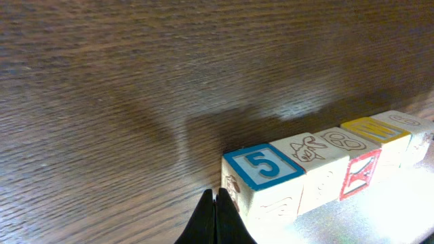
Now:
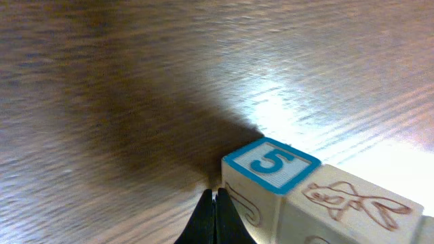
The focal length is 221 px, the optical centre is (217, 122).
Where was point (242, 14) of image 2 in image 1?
[209, 31]
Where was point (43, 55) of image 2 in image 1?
[23, 63]
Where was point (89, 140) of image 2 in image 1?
[65, 139]
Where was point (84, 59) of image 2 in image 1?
[60, 68]
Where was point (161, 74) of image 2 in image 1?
[132, 82]
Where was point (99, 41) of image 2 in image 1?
[74, 52]
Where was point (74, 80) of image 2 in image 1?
[51, 86]
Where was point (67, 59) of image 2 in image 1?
[45, 67]
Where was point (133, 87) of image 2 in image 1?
[106, 93]
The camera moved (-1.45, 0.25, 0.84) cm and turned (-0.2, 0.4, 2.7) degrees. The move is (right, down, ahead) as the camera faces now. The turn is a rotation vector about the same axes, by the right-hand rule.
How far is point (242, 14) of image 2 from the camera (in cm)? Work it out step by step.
Match in image 1: (209, 31)
Lens distortion: small
With the camera's turn undone = (209, 31) rotated by (0.2, -0.4, -2.7) degrees = (203, 31)
Parallax in x = 203 - 242 = -39 px
Pixels from centre = 203 - 217 = -14 px
Depth = (focal length * move right - pixels from centre * move ahead) / parallax = (221 * (-1.45) - (-14) * 0.84) / (-39) = (-320.45 - (-11.76)) / (-39) = -308.69 / (-39) = 7.9 cm
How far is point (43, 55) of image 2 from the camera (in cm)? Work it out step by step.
Match in image 1: (23, 63)
Lens distortion: small
With the camera's turn undone = (23, 63) rotated by (0.2, -0.4, -2.7) degrees = (17, 71)
Parallax in x = 17 - 43 = -26 px
Pixels from centre = 17 - 217 = -200 px
Depth = (focal length * move right - pixels from centre * move ahead) / parallax = (221 * (-1.45) - (-200) * 0.84) / (-26) = (-320.45 - (-168)) / (-26) = -152.45 / (-26) = 5.9 cm
